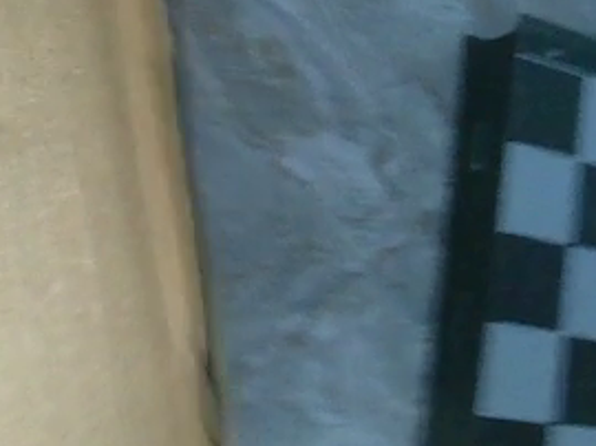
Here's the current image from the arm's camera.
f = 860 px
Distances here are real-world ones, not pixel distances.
A straight line from the spot at pixel (363, 338) to the spot at pixel (294, 270) would be 47 millimetres long.
A straight line from the spot at pixel (107, 133) to the spot at pixel (347, 418) would be 166 millimetres long.
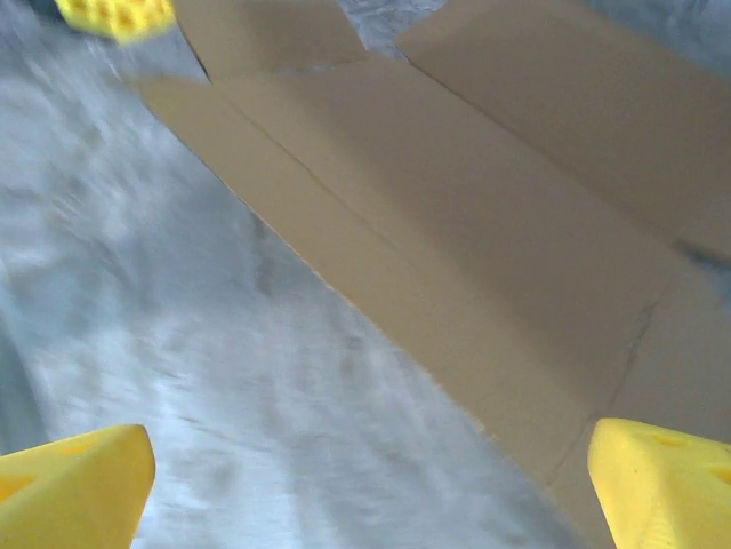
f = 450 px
A straight line from the spot at pixel (488, 110) to the spot at pixel (565, 219) would be 120 millimetres long.
A straight line from the spot at pixel (30, 305) to the spot at pixel (476, 117) would be 394 millimetres long.
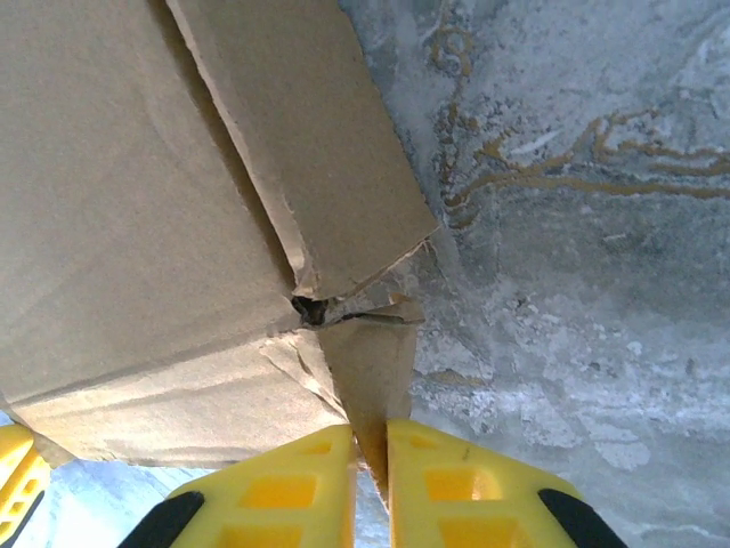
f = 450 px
A straight line from the spot at pixel (641, 230) to the spot at pixel (537, 502) would be 61 millimetres long.
A straight line from the spot at pixel (74, 510) to the spot at pixel (603, 166) would be 555 millimetres long.
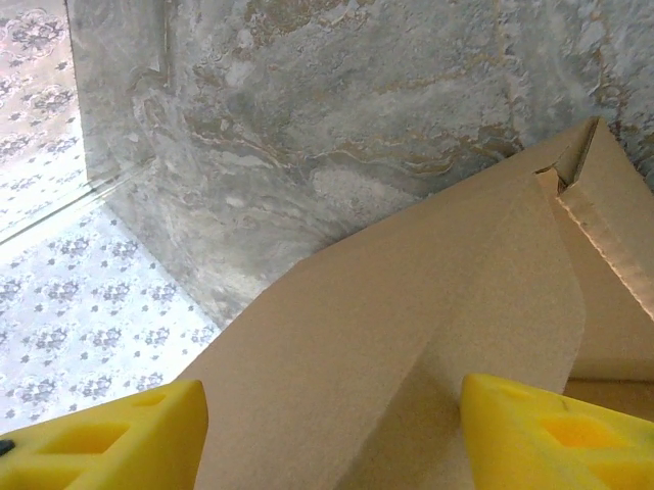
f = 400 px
A straight line from the spot at pixel (20, 345) to the spot at pixel (593, 125) would be 849 millimetres long.
A straight line from the spot at pixel (114, 345) to the spot at pixel (125, 258) would be 169 millimetres long.
